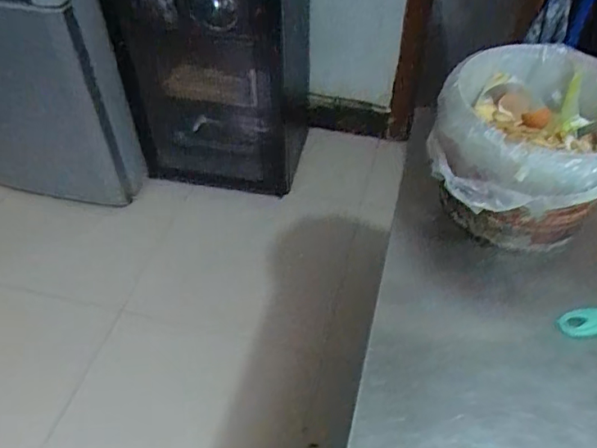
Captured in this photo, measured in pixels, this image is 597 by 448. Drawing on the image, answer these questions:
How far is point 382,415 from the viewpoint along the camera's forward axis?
1.813 ft

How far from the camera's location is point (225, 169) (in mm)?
1958

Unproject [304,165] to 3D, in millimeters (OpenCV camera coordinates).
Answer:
(23, -232, 2109)

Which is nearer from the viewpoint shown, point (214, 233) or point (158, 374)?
point (158, 374)

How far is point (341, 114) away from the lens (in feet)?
6.642

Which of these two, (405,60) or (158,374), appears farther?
(405,60)

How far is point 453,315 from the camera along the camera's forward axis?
25.12 inches

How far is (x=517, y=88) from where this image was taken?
2.348 ft

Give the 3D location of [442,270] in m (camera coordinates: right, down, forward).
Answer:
(0.185, 0.060, 0.679)

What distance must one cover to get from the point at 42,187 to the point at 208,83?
889 millimetres

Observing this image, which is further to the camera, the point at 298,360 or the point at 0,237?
the point at 0,237

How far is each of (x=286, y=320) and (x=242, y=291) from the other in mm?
197

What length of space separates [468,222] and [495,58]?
21.8 centimetres

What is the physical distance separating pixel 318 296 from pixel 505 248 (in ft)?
3.681

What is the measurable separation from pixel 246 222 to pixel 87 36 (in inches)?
30.54

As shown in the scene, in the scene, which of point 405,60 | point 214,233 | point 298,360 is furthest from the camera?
point 405,60

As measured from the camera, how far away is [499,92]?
0.718m

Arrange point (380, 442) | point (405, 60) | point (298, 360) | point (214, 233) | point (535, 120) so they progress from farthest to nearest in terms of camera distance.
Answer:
point (405, 60) → point (214, 233) → point (298, 360) → point (535, 120) → point (380, 442)

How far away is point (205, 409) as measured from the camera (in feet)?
5.597

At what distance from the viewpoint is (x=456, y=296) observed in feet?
2.154

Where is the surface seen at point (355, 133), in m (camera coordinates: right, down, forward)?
(0.223, -0.354, 2.075)

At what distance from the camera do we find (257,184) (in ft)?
6.448

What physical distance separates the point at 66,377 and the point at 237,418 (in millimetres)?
559
